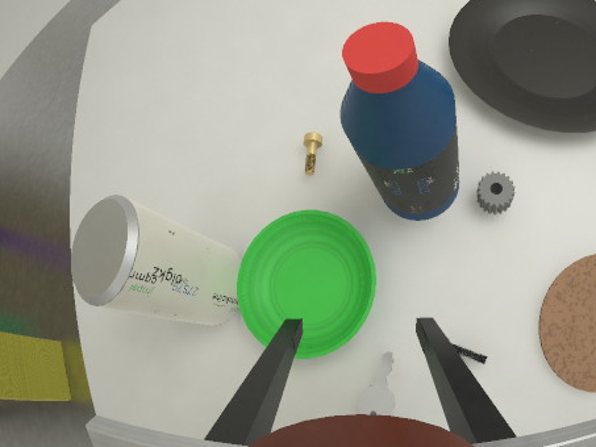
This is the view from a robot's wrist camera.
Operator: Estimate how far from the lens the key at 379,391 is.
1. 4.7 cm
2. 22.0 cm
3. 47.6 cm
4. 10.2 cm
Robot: 2. 22.0 cm
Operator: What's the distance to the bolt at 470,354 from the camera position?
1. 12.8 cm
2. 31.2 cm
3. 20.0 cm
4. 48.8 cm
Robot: 3. 20.0 cm
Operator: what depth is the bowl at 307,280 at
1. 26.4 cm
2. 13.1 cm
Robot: 1. 26.4 cm
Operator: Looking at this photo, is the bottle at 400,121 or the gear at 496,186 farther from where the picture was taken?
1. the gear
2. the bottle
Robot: 1. the gear
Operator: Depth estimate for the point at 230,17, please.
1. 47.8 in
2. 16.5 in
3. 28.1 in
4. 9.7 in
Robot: 2. 16.5 in
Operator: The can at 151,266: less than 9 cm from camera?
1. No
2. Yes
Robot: 1. No
